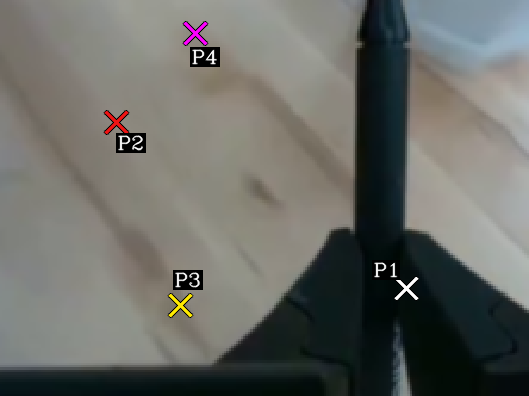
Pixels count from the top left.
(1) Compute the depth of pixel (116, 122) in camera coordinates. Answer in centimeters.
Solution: 30.5 centimeters
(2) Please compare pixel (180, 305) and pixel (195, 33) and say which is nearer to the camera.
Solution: Pixel (180, 305)
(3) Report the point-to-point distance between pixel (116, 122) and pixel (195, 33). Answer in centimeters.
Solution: 8.1 centimeters
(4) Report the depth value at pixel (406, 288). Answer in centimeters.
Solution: 8.6 centimeters
